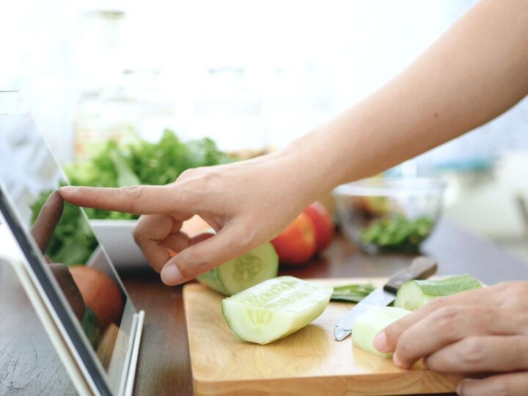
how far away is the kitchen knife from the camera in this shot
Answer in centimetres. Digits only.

90.8

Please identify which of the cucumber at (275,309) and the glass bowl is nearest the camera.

cucumber

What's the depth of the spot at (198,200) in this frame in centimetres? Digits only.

81.6

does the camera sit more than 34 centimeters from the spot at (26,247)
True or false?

true

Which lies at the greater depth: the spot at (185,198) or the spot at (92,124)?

spot at (92,124)

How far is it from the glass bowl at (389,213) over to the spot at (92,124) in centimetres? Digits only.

43.4

